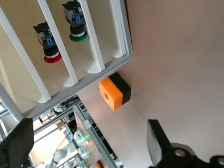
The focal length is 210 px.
<question>Exercise: find the lateral displacement from the fingertips to the button located at (x=47, y=44).</question>
<answer>left by 9.5 cm</answer>
<question>i need the depth for the button located at (x=47, y=44)</question>
<answer>about 38.7 cm</answer>
